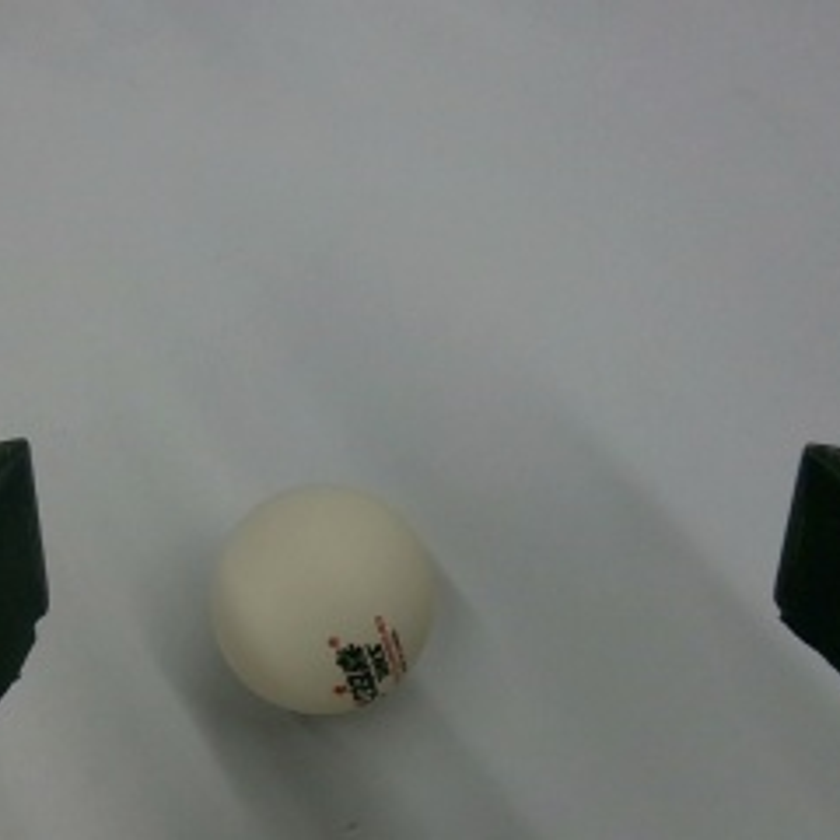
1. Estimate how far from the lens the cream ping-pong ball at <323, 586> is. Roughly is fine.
approximately 5 inches
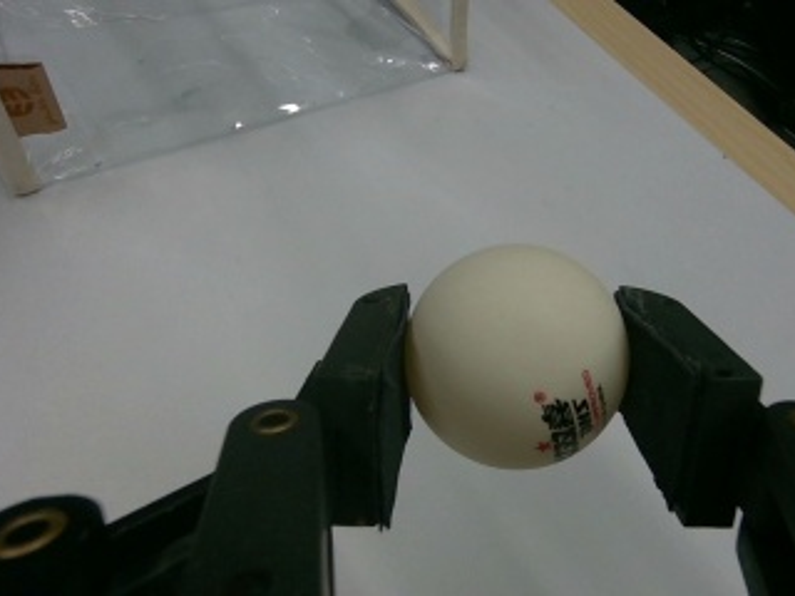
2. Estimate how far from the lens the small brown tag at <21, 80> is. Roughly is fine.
approximately 8 inches
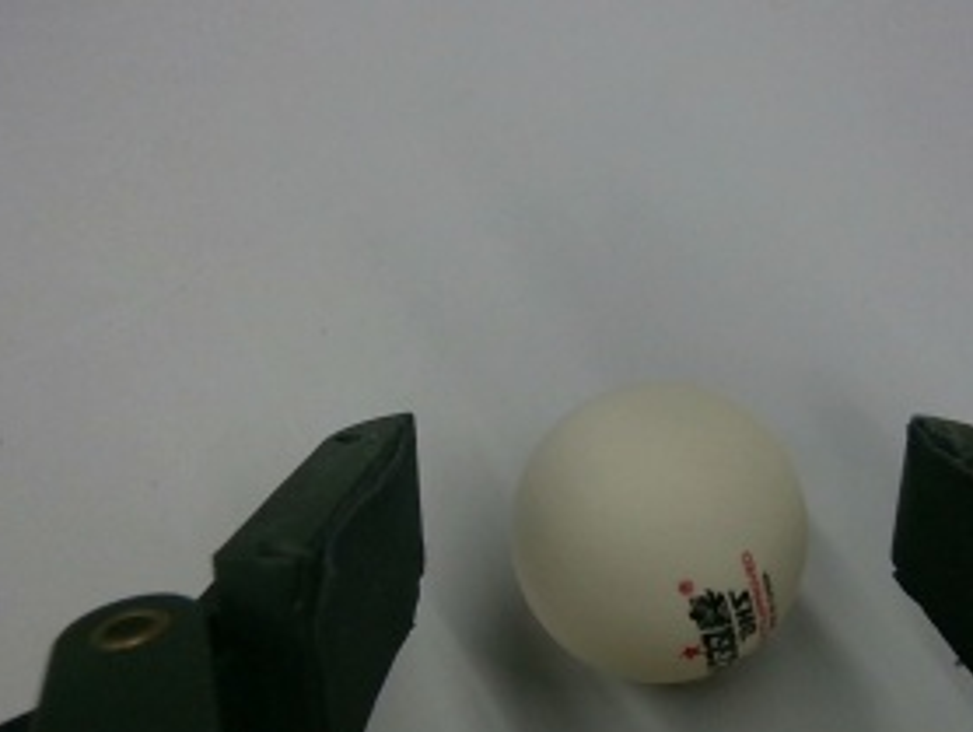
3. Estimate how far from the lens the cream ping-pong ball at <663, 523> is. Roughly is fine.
approximately 3 inches
